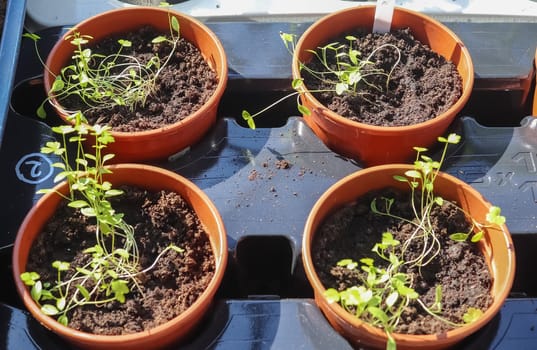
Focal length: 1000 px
the terracotta pot @ (x=166, y=133) distance from lens	18.8 inches
the green seedling @ (x=108, y=232) distance from lens	17.3 inches
the pot rim @ (x=378, y=330) distance from lens	16.3 inches
point (x=156, y=59) distance from lens	20.4 inches
point (x=220, y=162) distance from lens	19.6 inches
point (x=175, y=56) distance from lens	20.6 inches
